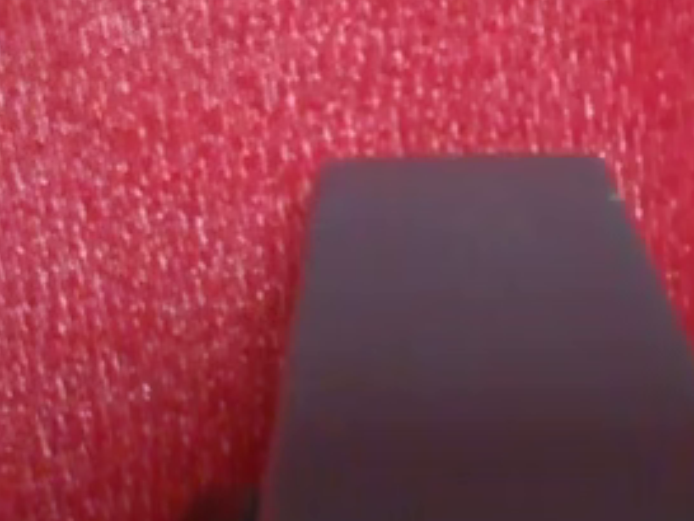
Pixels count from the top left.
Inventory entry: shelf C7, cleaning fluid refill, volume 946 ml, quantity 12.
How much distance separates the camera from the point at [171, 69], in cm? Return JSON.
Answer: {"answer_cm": 18.7}
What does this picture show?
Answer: A blurry close-up of a smooth, dark, flat-topped object against a red, textured surface that looks like fabric.
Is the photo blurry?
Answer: Yes, the photo is blurry.
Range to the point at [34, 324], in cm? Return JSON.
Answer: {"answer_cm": 19.7}
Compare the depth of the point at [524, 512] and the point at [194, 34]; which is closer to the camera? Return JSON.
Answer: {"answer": "point at [524, 512]"}
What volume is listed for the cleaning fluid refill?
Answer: 946 ml
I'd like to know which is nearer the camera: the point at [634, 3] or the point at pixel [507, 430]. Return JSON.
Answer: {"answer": "point at pixel [507, 430]"}
